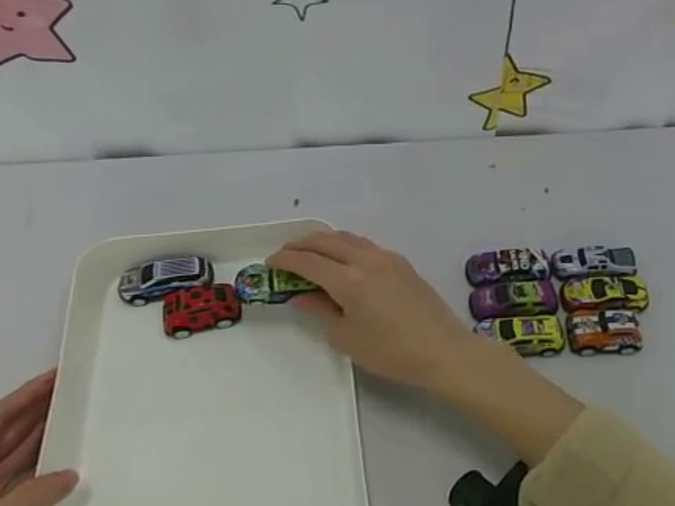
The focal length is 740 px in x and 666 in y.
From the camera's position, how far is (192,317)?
551mm

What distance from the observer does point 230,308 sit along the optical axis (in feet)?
1.812

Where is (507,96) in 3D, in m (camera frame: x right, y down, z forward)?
(0.150, -0.153, 0.627)

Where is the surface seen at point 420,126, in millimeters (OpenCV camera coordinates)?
(73, -124, 641)

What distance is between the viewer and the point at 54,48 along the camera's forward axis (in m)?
0.573

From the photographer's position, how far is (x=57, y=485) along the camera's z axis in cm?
46.9

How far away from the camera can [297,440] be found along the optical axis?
0.507 m

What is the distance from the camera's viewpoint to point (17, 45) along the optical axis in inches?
22.31

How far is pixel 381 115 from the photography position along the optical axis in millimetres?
630

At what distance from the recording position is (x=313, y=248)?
47.9 cm

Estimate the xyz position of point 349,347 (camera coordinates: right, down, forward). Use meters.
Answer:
(0.009, 0.063, 0.466)

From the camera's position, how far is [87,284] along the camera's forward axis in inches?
21.62
